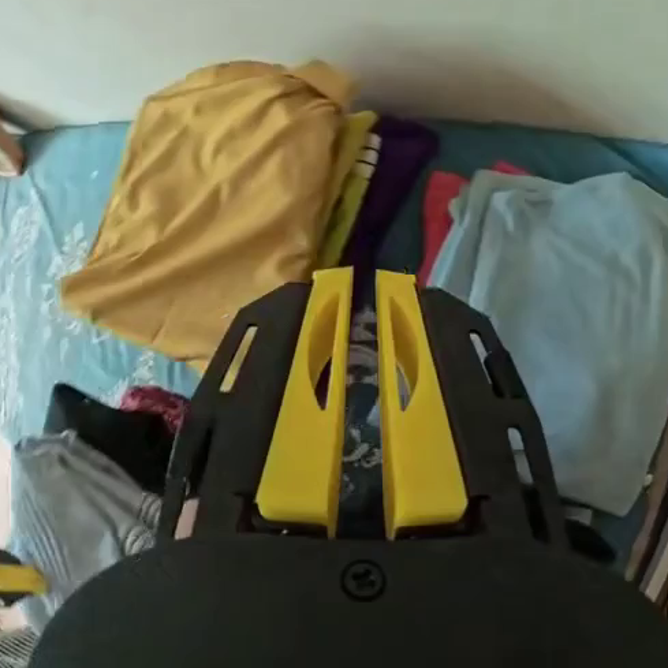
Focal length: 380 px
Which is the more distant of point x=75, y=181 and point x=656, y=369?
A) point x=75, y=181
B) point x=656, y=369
A

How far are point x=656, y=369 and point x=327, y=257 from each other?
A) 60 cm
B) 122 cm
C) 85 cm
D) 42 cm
D

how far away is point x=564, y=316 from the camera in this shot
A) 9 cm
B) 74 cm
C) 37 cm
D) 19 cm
C

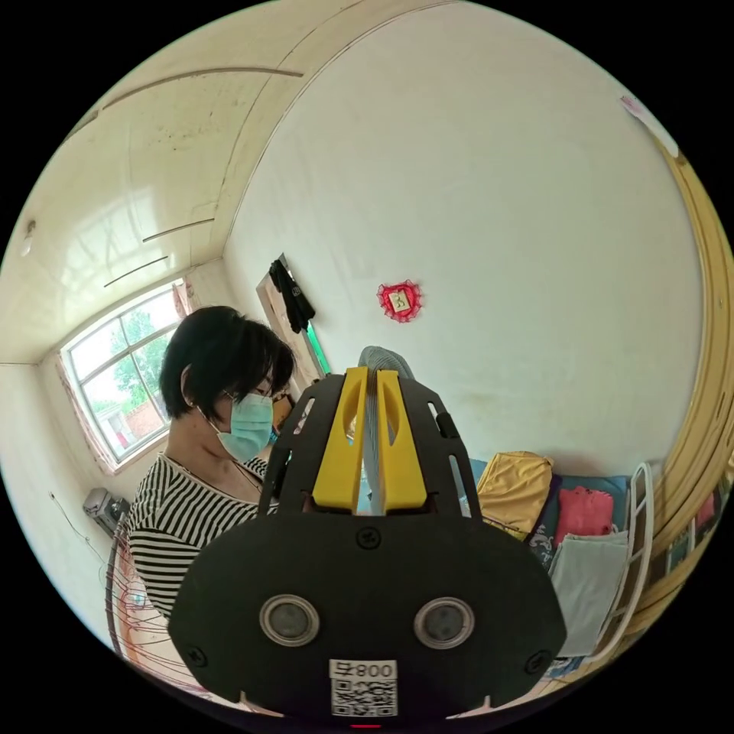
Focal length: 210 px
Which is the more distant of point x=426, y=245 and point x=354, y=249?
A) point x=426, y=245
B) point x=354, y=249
B

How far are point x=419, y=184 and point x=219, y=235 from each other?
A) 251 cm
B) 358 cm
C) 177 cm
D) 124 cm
B

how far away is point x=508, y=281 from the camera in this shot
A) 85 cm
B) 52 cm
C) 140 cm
A

